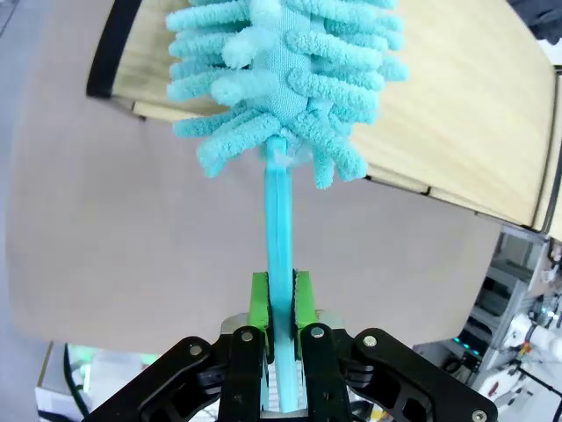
[request] How far away from the viewer does pixel [233, 306] sit?
[reply] 21.8 inches
[request] Could you estimate how far pixel [90, 198] is from the camera?
[reply] 16.4 inches
[request] Quick one: depth of pixel [466, 338]?
[reply] 84.3 inches
[request] Looking at this photo, what's the depth of pixel [70, 141]?
[reply] 15.1 inches
[request] Pixel [38, 132] farther than pixel [427, 88] by?
[reply] 7.2 inches
[request] distance from camera to pixel [224, 132]?
[reply] 4.4 inches
